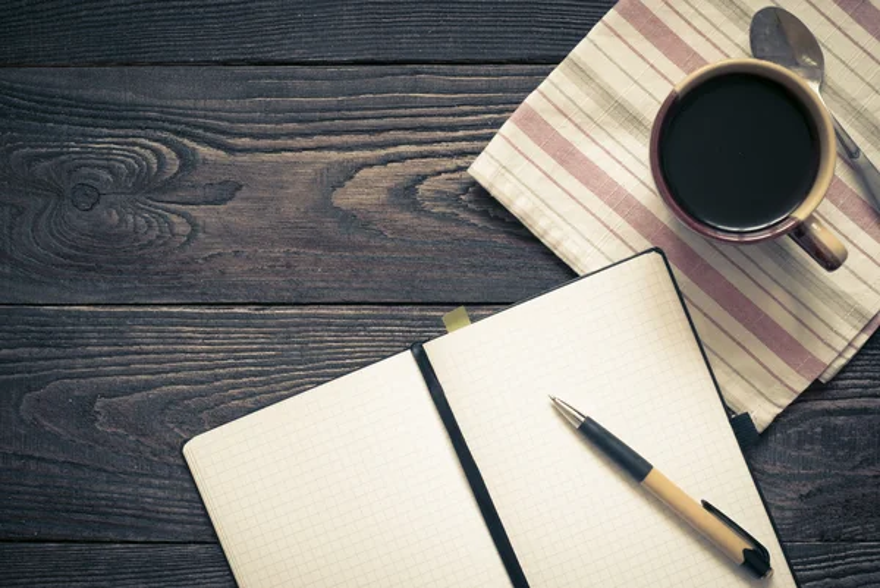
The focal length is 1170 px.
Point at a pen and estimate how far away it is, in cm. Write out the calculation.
Location: (673, 496)
Edges: (550, 396), (770, 572)
Size in the image = √((770 - 550)² + (572 - 396)²) = 282 px
True size ≈ 13.6 cm
Distance = focal length · true size / size in the image = 1170 · 13.6 / 282 = 56.4 cm
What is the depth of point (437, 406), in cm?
58.0
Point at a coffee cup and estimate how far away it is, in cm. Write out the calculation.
Location: (747, 157)
Edges: (682, 79), (839, 266)
Size in the image = √((839 - 682)² + (266 - 79)²) = 244 px
True size ≈ 11.5 cm
Distance = focal length · true size / size in the image = 1170 · 11.5 / 244 = 55.1 cm
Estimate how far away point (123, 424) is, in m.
0.62
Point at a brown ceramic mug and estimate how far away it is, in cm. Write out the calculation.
Location: (798, 201)
Edges: (684, 79), (842, 263)
Size in the image = √((842 - 684)² + (263 - 79)²) = 243 px
True size ≈ 11.2 cm
Distance = focal length · true size / size in the image = 1170 · 11.2 / 243 = 53.9 cm
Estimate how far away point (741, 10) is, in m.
0.59
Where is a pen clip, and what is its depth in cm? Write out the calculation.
Location: (748, 556)
Edges: (706, 500), (770, 572)
Size in the image = √((770 - 706)² + (572 - 500)²) = 96 px
True size ≈ 4.6 cm
Distance = focal length · true size / size in the image = 1170 · 4.6 / 96 = 56.1 cm
